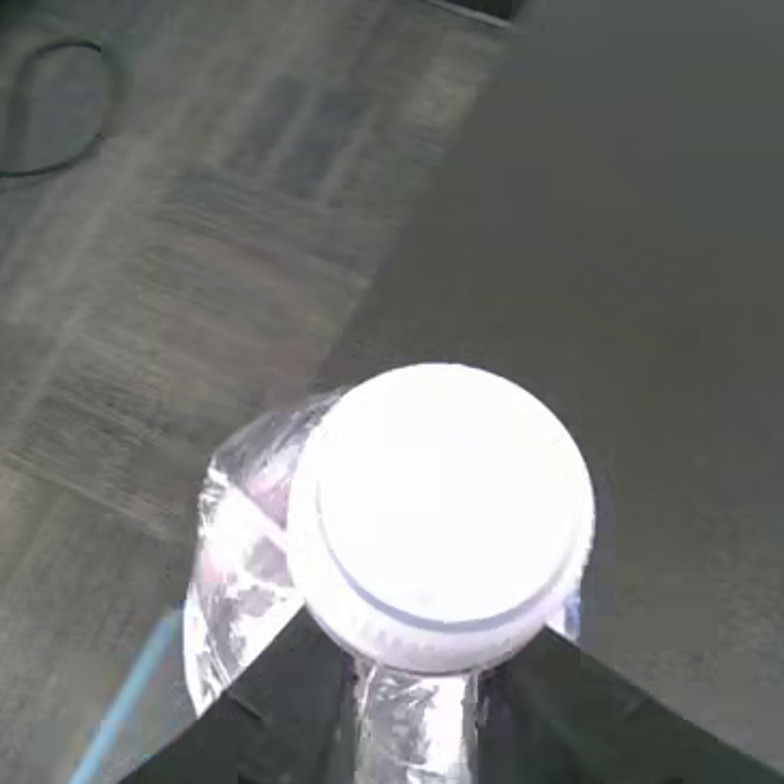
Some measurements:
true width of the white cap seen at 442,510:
2.9 centimeters
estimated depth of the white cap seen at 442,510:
7.9 centimeters
